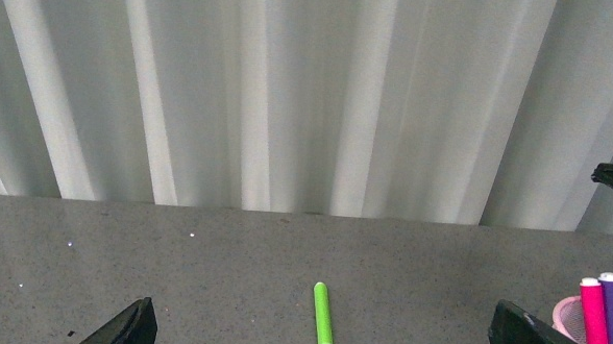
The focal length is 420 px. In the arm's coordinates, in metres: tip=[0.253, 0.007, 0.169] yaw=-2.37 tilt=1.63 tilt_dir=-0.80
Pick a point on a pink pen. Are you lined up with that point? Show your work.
Pink pen: pixel (590, 288)
Going straight down, the gripper lands: below the image
Offset right in the image: about 0.226 m
Offset up in the image: about 0.172 m
Image right, in the arm's axes = (cos(yaw), sin(yaw)) = (cos(-2.37), sin(-2.37)) = (-0.717, -0.697)
Image up, in the arm's axes = (-sin(yaw), cos(yaw)) = (0.697, -0.717)
Move = offset right * image right + offset up * image up = 0.226 * (-0.717, -0.697) + 0.172 * (0.697, -0.717) = (-0.042, -0.281) m
New position = tip + move = (0.253, 0.007) + (-0.042, -0.281) = (0.211, -0.274) m
Distance to move = sqrt((-0.042)^2 + (-0.281)^2) = 0.284 m
Lined up (within 0.02 m)? 0.284 >= 0.02, so no
